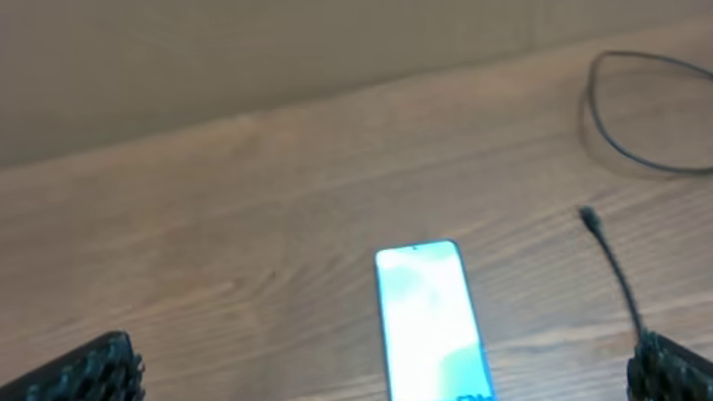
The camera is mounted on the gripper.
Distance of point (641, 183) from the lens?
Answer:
roughly 0.46 metres
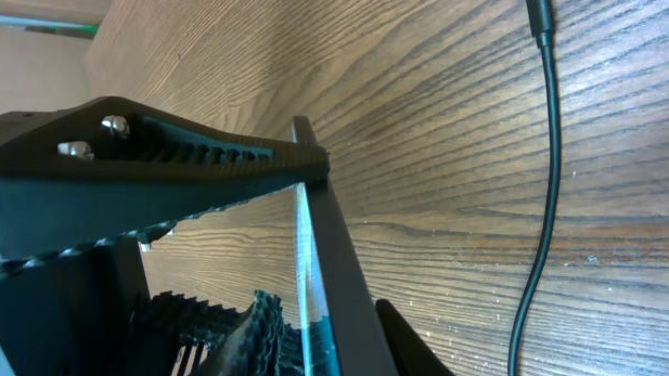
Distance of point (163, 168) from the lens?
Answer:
roughly 0.08 metres
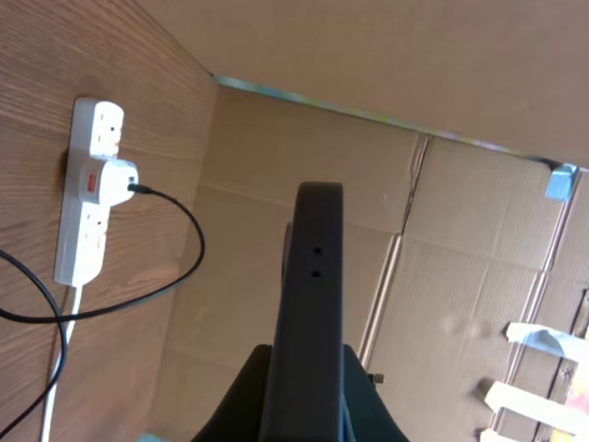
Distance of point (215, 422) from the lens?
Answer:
roughly 0.06 metres
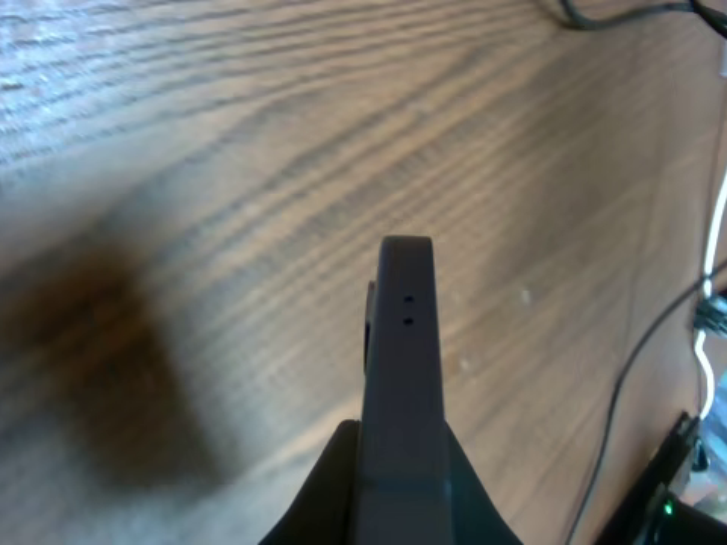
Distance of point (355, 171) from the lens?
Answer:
roughly 0.18 metres
